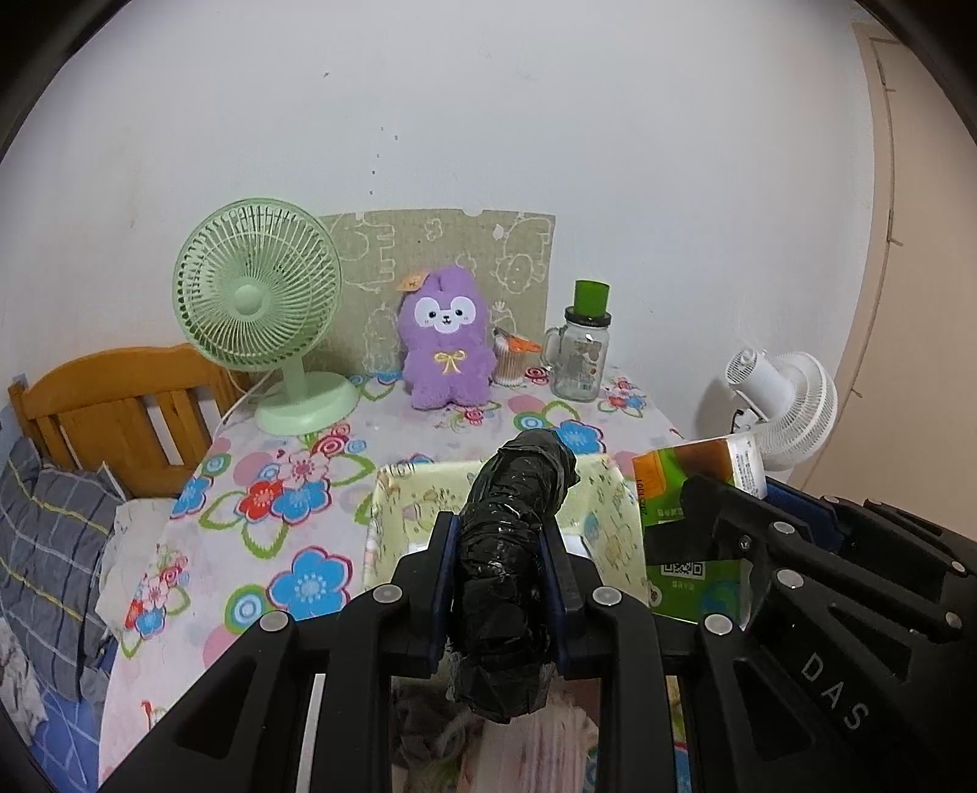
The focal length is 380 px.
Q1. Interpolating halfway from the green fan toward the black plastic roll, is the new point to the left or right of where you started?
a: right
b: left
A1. a

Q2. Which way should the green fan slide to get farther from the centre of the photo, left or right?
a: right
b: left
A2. b

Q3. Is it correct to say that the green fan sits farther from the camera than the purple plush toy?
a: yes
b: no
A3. b

